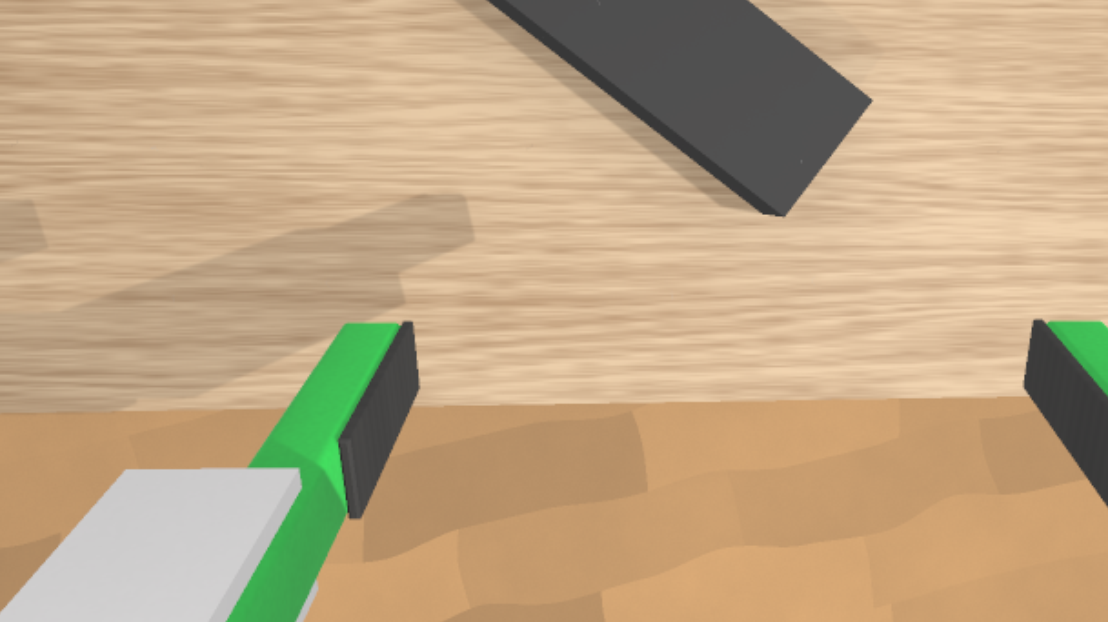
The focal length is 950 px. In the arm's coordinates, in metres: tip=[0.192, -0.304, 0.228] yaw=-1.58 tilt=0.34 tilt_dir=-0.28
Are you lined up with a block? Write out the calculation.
Block: pixel (657, 30)
Spot straight below the gripper: (634, 259)
Offset right in the picture ≈ 0.005 m
Offset up in the picture ≈ 0.077 m
Picture right, in the arm's axes = (cos(yaw), sin(yaw)) = (cos(-1.58), sin(-1.58)) = (-0.009, -1.000)
Picture up, in the arm's axes = (-sin(yaw), cos(yaw)) = (1.000, -0.009)
Move = offset right × picture right + offset up × picture up = 0.005 × (-0.009, -1.000) + 0.077 × (1.000, -0.009) = (0.077, -0.006) m
New position = tip + move = (0.192, -0.304) + (0.077, -0.006) = (0.269, -0.310) m
Distance to move = √(0.077² + (-0.006)²) = 0.077 m
Lined up (within 0.02 m)? 0.077 ≥ 0.02, so no
